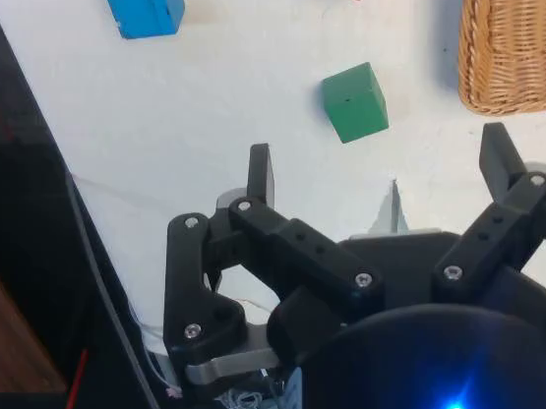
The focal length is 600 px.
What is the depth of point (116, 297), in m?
1.28
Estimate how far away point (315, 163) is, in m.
0.69
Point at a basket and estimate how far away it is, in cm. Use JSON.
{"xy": [538, 44], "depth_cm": 55.8}
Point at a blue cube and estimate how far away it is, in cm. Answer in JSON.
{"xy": [147, 10], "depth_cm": 50.5}
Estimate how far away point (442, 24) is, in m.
0.56
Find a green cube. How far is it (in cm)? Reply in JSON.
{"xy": [354, 103], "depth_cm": 56.7}
